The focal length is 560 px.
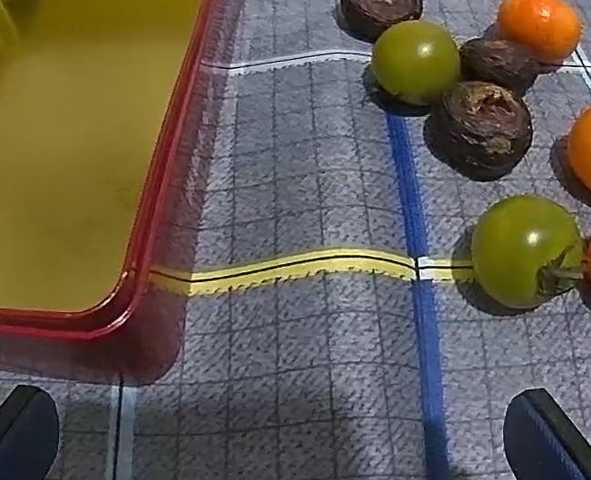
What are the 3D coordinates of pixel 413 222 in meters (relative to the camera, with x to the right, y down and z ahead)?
(0.043, -0.006, 0.198)

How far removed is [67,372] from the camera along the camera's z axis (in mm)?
164

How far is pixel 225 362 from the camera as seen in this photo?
17.2 cm

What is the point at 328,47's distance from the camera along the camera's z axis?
0.818 feet

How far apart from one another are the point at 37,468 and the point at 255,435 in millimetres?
80

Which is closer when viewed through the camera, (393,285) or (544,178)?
(393,285)

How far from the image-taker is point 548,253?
0.155 m

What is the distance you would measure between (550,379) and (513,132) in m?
0.090

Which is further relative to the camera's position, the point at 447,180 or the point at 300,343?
the point at 447,180

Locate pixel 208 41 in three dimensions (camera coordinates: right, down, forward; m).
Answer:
(-0.033, -0.076, 0.201)

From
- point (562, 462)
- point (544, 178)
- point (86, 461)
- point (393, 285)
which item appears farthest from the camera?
point (544, 178)

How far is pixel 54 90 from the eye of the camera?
0.246 meters

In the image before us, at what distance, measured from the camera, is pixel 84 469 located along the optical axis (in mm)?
155

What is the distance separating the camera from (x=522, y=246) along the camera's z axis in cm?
15.7

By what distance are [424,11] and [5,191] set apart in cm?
22.0

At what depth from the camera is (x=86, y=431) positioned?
0.531 feet

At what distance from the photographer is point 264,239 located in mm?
195

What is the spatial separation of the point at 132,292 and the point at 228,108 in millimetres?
120

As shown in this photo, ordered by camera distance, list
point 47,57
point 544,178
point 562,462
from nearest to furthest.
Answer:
point 562,462, point 544,178, point 47,57

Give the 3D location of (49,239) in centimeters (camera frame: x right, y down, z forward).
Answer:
(-9.5, 0.0, 20.1)

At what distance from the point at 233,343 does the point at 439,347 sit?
0.217ft

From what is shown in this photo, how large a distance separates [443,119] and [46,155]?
0.166 metres
